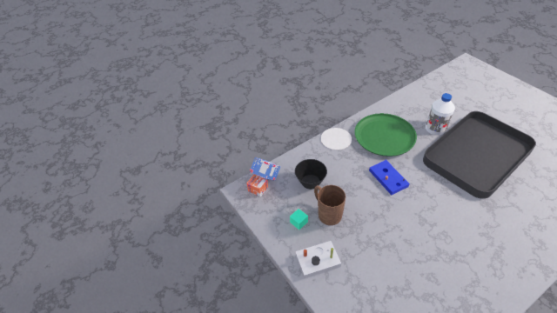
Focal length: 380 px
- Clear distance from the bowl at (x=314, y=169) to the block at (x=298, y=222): 8 centimetres
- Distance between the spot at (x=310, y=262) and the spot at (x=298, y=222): 12 centimetres
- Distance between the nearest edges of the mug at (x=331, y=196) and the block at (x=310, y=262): 6 centimetres
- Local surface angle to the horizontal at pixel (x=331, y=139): 0 deg
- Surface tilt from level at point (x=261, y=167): 38 deg
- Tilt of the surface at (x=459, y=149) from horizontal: 0 deg
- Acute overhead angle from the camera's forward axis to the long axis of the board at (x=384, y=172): 24 deg
